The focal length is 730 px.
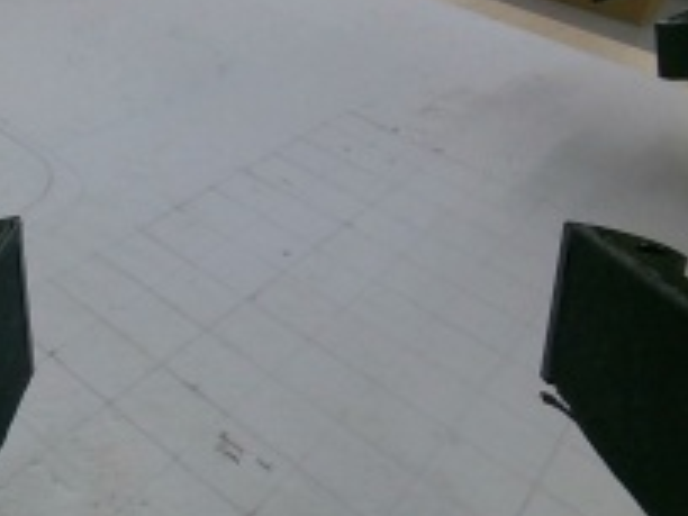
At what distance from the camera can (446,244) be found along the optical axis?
0.914 feet

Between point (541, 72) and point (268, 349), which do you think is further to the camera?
point (541, 72)

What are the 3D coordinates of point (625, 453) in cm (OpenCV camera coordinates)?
(3.2, 2.3, 9.3)

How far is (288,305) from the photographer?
232 millimetres

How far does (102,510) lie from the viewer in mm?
163

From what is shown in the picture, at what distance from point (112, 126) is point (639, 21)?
8.980ft

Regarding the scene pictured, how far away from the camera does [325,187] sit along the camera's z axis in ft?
0.95

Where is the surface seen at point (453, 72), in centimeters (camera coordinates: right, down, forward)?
(5.7, -10.1, 40.9)

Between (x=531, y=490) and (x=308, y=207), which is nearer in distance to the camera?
(x=531, y=490)

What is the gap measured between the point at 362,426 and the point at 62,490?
8.0 cm

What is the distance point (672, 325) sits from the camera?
0.09 metres

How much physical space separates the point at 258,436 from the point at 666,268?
0.406ft

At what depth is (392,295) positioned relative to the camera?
0.815 ft

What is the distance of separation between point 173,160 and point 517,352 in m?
0.14

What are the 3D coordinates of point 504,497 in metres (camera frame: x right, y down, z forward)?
(0.039, 0.060, 0.195)

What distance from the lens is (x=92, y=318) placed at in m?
0.21

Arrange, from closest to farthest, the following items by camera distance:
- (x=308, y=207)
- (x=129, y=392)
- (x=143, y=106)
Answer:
(x=129, y=392)
(x=308, y=207)
(x=143, y=106)

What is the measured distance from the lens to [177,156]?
0.29 meters

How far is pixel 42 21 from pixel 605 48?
38.4 cm

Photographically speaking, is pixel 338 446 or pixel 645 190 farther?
pixel 645 190

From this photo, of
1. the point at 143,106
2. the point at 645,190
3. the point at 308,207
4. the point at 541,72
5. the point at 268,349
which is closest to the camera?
the point at 268,349

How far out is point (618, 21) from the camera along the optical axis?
268.5cm
